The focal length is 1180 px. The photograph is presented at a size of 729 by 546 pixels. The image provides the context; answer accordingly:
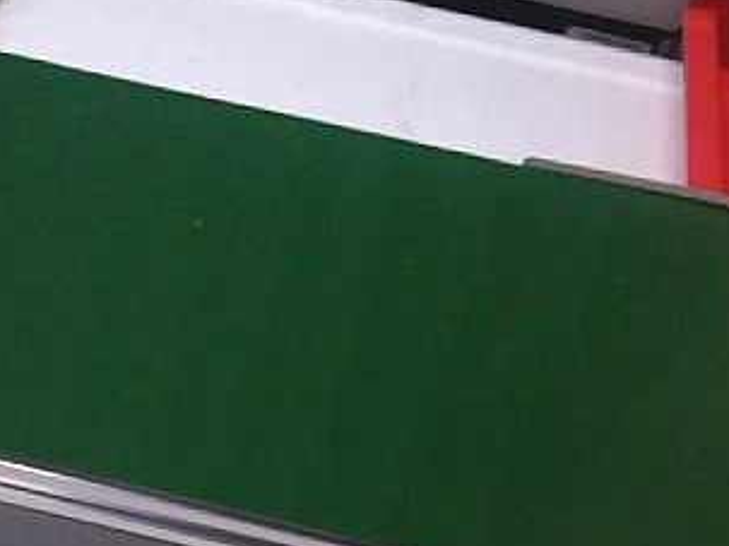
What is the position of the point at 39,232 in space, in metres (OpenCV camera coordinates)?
(-0.094, -0.012, 0.336)

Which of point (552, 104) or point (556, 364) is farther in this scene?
point (552, 104)

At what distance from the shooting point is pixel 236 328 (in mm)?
328

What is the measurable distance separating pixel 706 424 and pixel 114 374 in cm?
16.2

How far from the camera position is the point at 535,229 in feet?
1.229

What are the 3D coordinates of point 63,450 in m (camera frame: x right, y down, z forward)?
(-0.076, 0.045, 0.291)

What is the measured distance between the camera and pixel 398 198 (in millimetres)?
373

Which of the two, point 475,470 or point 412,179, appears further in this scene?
point 412,179

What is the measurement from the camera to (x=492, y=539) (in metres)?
0.301

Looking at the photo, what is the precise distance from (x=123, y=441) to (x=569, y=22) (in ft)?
1.134

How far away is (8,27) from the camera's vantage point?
49.8 cm

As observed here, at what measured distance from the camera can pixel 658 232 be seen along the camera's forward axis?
0.384m

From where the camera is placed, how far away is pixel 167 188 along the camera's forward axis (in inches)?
14.04

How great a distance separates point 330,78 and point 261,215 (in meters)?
0.170

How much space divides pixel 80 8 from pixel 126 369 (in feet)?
0.835

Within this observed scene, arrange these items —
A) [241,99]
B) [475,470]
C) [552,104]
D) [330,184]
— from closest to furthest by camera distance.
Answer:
[475,470] → [330,184] → [241,99] → [552,104]

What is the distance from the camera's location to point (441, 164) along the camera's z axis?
0.386m

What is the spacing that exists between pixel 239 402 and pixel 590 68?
0.975 feet

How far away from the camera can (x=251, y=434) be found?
0.306 meters

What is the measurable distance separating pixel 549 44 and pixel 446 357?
257 mm

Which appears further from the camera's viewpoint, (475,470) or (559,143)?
(559,143)

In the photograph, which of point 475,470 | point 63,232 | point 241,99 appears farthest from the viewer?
point 241,99

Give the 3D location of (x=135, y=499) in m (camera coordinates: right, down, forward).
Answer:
(-0.057, 0.057, 0.290)
